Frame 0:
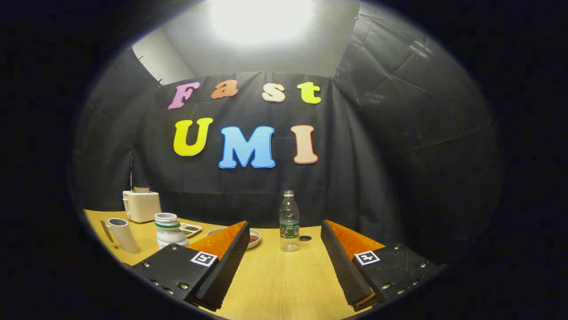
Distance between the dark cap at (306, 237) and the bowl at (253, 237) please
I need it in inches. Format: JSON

{"answer_in": 7.0}

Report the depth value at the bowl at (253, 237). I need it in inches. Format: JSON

{"answer_in": 16.3}

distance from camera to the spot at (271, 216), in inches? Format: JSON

{"answer_in": 31.3}

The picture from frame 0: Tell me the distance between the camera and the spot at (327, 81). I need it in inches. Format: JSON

{"answer_in": 41.2}

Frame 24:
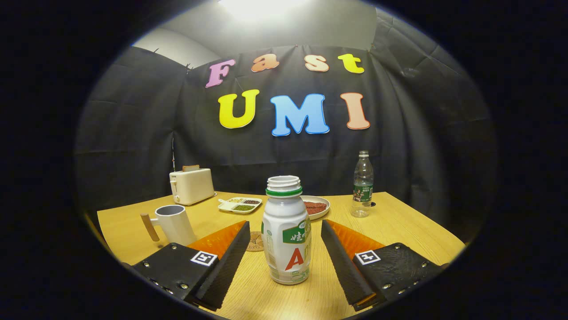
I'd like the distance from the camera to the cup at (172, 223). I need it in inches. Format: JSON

{"answer_in": 7.5}

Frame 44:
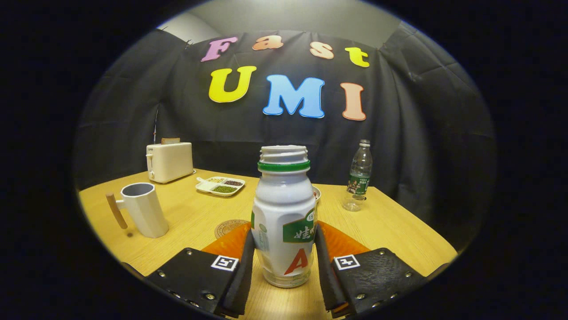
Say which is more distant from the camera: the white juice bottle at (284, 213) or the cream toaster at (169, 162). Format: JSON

{"answer": "cream toaster"}

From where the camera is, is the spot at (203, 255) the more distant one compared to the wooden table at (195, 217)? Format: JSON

{"answer": false}

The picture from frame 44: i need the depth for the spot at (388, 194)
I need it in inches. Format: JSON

{"answer_in": 28.4}

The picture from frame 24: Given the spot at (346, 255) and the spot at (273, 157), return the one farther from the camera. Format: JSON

{"answer": "spot at (273, 157)"}

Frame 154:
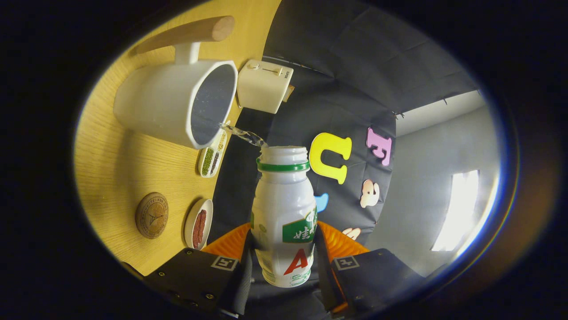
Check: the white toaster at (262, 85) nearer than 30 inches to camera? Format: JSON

{"answer": true}

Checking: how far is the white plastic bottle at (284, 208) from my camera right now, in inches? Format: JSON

{"answer_in": 3.8}

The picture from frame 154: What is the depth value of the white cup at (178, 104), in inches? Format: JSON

{"answer_in": 1.9}

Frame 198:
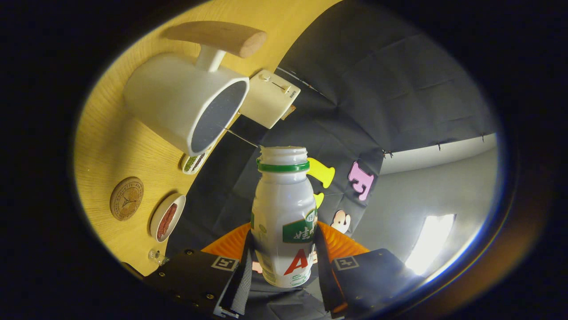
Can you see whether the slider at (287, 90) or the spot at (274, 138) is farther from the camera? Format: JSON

{"answer": "spot at (274, 138)"}

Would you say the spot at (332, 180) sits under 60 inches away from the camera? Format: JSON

{"answer": true}

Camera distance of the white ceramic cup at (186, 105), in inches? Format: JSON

{"answer_in": 2.1}

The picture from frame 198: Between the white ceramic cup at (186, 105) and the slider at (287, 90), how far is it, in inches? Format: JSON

{"answer_in": 17.0}

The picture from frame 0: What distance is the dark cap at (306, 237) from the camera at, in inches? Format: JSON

{"answer_in": 17.5}

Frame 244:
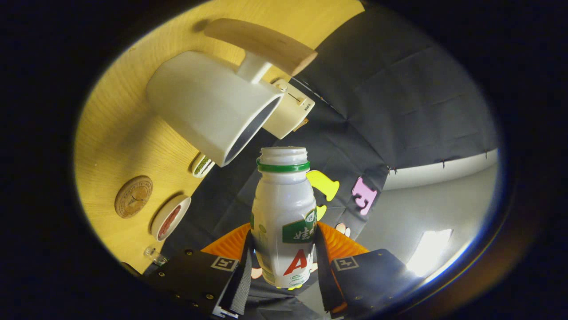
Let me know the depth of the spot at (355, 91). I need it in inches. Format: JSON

{"answer_in": 34.0}

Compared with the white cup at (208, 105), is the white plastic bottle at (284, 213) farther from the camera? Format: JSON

{"answer": true}

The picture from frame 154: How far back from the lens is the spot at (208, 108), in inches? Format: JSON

{"answer_in": 4.0}

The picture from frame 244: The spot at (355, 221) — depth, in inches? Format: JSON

{"answer_in": 43.0}

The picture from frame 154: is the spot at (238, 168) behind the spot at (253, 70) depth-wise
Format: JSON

{"answer": true}

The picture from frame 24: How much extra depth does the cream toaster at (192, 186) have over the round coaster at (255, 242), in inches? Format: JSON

{"answer_in": 10.4}

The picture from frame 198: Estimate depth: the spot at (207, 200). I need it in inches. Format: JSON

{"answer_in": 25.4}

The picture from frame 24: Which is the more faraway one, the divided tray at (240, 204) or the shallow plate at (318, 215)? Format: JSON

{"answer": "divided tray"}

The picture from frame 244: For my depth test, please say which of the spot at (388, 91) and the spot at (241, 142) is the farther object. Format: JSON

{"answer": "spot at (388, 91)"}

